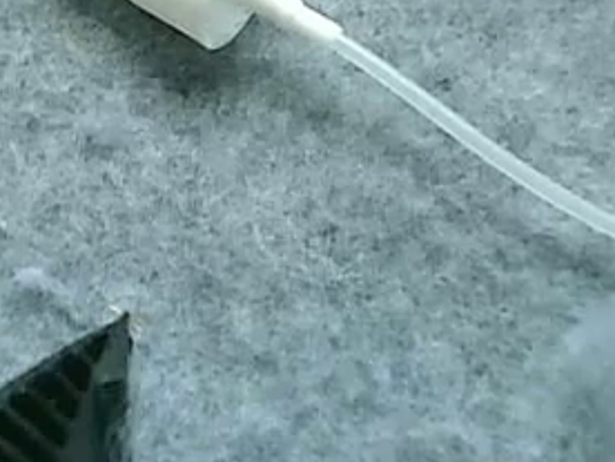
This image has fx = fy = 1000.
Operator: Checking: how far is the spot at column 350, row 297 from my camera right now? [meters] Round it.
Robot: 0.16 m
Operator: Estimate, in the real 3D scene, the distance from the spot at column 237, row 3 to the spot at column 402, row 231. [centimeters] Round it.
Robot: 4 cm
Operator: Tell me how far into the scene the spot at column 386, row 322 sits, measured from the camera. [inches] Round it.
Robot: 6 in
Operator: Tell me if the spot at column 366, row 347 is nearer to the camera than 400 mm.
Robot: yep
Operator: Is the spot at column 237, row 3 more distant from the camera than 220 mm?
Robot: nope
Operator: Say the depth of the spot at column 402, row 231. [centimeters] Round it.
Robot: 16 cm
